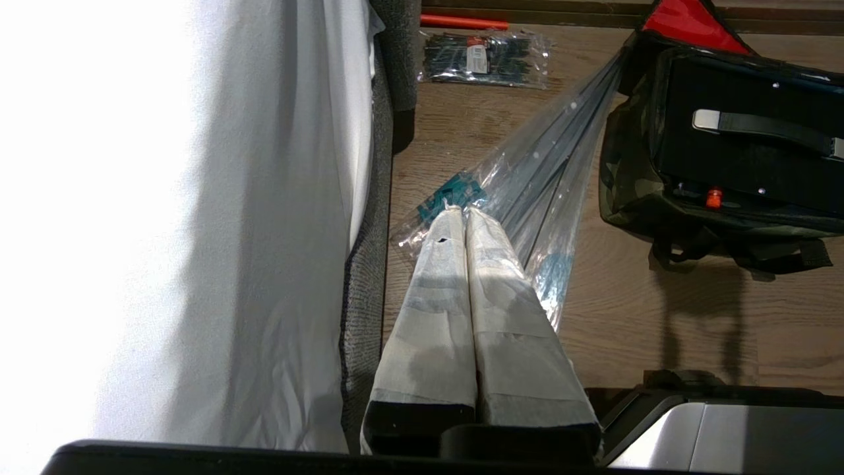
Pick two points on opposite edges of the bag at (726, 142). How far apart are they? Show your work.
True span ≈ 26.6 cm
Opposite edges: (717, 248), (734, 55)
Span in pixels = √((734 - 717)² + (248 - 55)²) = 194 px
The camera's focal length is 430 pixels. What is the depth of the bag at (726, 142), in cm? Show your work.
Depth = focal length × true span / span in pixels = 430 × 26.6 / 194 = 59.0 cm
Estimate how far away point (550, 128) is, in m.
0.70
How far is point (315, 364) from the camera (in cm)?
25.0
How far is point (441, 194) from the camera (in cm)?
64.6
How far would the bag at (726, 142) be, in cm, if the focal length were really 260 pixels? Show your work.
Depth = focal length × true span / span in pixels = 260 × 26.6 / 194 = 35.6 cm
